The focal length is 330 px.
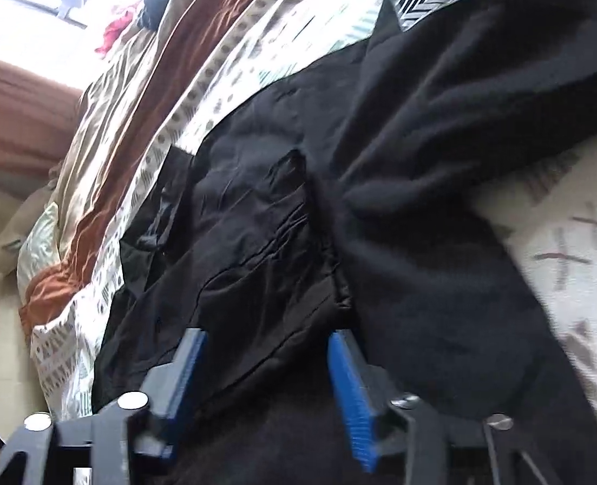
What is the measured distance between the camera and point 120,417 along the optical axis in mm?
65

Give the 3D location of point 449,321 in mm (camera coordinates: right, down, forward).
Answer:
(56, 28, 115)

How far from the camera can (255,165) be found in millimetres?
243

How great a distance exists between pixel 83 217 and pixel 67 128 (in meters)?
0.731

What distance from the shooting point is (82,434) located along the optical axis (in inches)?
2.40

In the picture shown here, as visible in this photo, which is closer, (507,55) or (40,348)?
(507,55)

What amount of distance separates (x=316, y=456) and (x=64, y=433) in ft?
0.356

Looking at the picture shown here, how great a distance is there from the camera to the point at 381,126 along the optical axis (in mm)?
152

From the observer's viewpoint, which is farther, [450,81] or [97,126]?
[97,126]

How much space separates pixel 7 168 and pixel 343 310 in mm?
1665

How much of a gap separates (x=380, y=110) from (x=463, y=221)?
0.213 feet

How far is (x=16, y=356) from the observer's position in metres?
0.831

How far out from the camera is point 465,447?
61 millimetres

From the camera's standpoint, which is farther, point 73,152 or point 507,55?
point 73,152

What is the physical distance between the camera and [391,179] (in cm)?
14.3

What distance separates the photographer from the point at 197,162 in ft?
1.047

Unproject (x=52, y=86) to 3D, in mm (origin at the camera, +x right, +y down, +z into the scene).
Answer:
(-936, -622, 977)

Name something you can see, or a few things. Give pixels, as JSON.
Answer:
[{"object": "black shirt", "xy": [267, 260]}]
